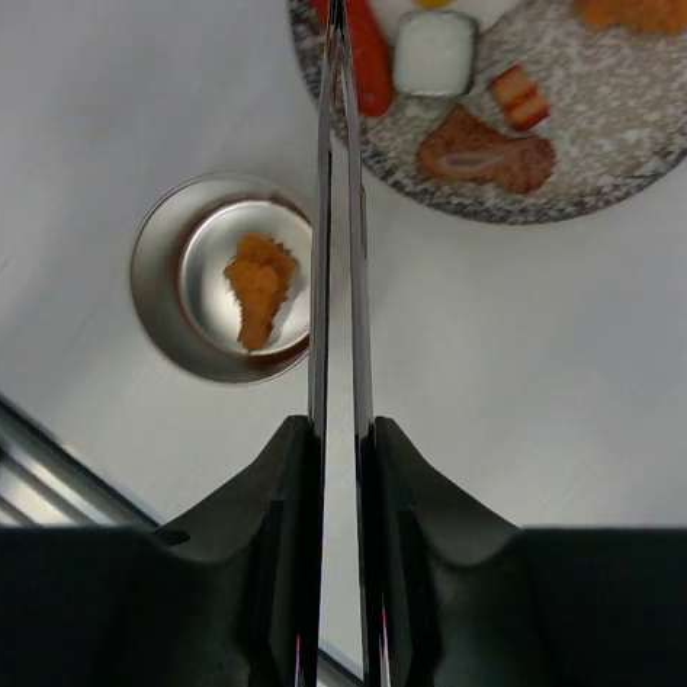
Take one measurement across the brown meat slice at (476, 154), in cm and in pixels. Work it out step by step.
Real span ≈ 7.2 cm
Opposite edges: (429, 136), (544, 180)
Span in pixels = √((544 − 429)² + (180 − 136)²) = 123 px
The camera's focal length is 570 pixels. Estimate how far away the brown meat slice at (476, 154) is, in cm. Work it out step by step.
Distance = focal length × real span ÷ span in pixels = 570 × 7.2 ÷ 123 = 33.4 cm
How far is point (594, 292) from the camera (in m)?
0.353
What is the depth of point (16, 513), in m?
0.407
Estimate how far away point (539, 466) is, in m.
0.371
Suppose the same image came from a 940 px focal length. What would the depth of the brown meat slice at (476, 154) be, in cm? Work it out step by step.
Distance = focal length × real span ÷ span in pixels = 940 × 7.2 ÷ 123 = 55.0 cm
